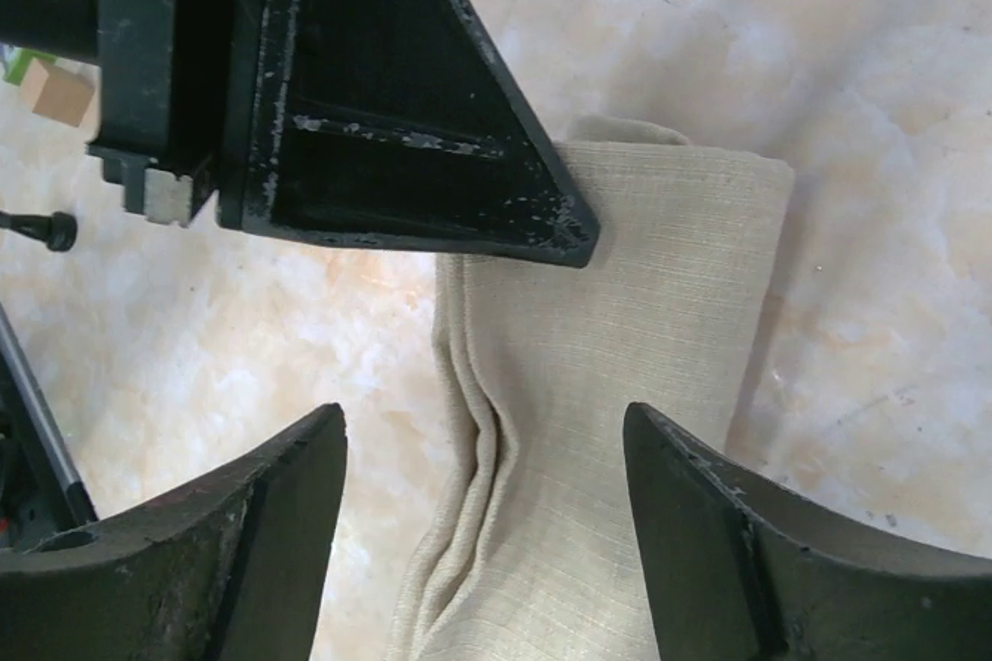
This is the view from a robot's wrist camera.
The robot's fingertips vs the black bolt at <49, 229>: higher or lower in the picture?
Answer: Lower
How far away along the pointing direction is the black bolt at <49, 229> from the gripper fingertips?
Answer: 19.9 centimetres
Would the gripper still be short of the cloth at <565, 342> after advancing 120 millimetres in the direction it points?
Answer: No
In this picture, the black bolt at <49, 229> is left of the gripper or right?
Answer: Left
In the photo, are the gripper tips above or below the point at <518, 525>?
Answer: Above
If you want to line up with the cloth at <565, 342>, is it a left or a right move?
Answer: Right
